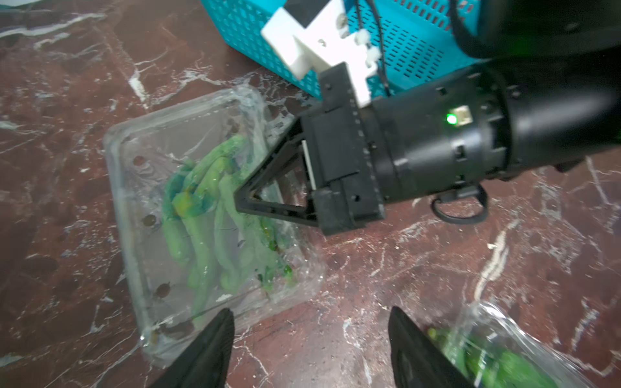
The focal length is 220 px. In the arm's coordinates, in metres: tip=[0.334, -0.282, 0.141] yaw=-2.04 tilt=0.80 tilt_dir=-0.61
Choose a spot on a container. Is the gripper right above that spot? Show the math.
Container: pixel (179, 311)
Where the gripper would land: (292, 291)
Gap right in the image ≈ -0.101 m
Gap up in the image ≈ -0.015 m
Image right, in the arm's axes = (cos(yaw), sin(yaw)) = (cos(-2.04), sin(-2.04)) = (-0.452, -0.892)
Image up, in the arm's axes = (-sin(yaw), cos(yaw)) = (0.892, -0.452)
Move = gap right · image right + gap up · image up = -0.101 · (-0.452, -0.892) + (-0.015) · (0.892, -0.452) = (0.032, 0.097) m
New position = tip + move = (0.334, -0.282) + (0.032, 0.097) = (0.366, -0.185) m
Length of the move = √(0.032² + 0.097²) = 0.102 m
Lined up (within 0.02 m)? 0.102 ≥ 0.02, so no
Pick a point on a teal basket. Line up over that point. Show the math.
Teal basket: pixel (423, 53)
Where the gripper would land: (292, 291)
Gap right in the image ≈ 0.187 m
Gap up in the image ≈ 0.301 m
Image right, in the arm's axes = (cos(yaw), sin(yaw)) = (cos(-2.04), sin(-2.04)) = (-0.452, -0.892)
Image up, in the arm's axes = (-sin(yaw), cos(yaw)) = (0.892, -0.452)
Move = gap right · image right + gap up · image up = 0.187 · (-0.452, -0.892) + 0.301 · (0.892, -0.452) = (0.184, -0.303) m
New position = tip + move = (0.334, -0.282) + (0.184, -0.303) = (0.518, -0.585) m
Length of the move = √(0.184² + (-0.303)²) = 0.354 m
Lined up already (within 0.02 m)? 0.354 ≥ 0.02, so no
